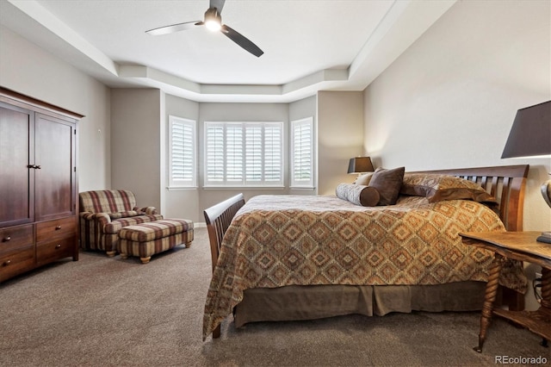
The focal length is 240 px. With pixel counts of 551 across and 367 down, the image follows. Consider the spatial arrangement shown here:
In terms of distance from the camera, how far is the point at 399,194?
2.37m

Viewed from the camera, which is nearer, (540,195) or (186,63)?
(540,195)

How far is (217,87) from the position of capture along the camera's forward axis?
4824 mm

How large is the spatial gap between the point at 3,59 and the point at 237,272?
3645mm

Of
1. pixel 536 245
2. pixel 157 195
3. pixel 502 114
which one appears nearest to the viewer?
pixel 536 245

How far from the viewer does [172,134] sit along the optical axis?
4.86 meters

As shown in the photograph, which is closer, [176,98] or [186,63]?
[186,63]

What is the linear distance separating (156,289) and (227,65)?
3.46 m

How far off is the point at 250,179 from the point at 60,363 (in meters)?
4.19

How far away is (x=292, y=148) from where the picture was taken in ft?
17.3

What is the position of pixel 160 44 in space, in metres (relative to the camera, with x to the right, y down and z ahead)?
(-1.62, -1.97, 3.39)

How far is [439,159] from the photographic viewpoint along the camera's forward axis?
2.56 m

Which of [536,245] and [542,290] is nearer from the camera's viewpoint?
[536,245]

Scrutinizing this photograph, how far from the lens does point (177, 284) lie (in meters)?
2.36

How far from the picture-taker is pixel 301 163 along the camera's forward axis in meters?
5.11

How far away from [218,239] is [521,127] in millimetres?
1913

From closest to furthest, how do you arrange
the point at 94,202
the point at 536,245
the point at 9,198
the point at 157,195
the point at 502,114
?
1. the point at 536,245
2. the point at 502,114
3. the point at 9,198
4. the point at 94,202
5. the point at 157,195

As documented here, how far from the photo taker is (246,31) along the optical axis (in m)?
3.12

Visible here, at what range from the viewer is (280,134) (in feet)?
17.5

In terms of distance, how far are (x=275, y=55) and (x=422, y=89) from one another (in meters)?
2.12

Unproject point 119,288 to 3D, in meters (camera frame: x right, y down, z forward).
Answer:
(-1.49, 0.99, 2.28)

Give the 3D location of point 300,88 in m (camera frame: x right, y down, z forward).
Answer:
(0.48, -1.80, 4.53)

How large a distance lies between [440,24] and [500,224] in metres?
2.13
